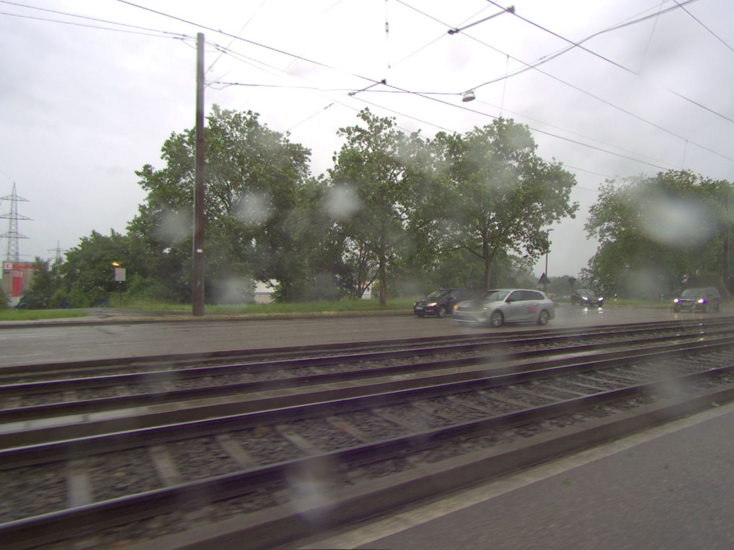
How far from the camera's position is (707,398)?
6.00 metres

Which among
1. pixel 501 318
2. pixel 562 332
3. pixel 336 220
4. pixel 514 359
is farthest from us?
pixel 336 220

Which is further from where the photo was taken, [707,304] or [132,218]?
[132,218]

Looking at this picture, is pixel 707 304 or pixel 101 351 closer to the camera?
pixel 101 351

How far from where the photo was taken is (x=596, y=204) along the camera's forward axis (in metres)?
55.4

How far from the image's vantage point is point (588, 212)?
186ft

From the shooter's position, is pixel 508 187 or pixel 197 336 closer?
pixel 197 336

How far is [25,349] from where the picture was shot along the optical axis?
9354 millimetres

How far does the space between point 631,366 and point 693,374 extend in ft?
3.67

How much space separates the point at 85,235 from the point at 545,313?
44.3 meters

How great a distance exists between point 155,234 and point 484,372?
3307cm

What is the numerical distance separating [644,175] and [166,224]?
169 ft

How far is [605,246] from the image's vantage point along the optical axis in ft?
178

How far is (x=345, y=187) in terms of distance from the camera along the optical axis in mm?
28365

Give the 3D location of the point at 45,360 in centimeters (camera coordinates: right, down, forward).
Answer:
(-596, 153, 805)

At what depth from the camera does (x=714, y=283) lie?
7434 cm

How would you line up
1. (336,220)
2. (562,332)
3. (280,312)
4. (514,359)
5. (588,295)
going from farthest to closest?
(588,295), (336,220), (280,312), (562,332), (514,359)

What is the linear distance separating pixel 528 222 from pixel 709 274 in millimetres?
55439

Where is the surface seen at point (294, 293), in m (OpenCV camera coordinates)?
(-7.90, 1.93, 48.61)

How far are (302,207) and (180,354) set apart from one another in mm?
22856

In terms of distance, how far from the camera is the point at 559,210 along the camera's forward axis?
3758 cm

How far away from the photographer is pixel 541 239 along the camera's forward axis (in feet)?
125

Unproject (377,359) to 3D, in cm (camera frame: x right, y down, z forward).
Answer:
(23, 176, 985)
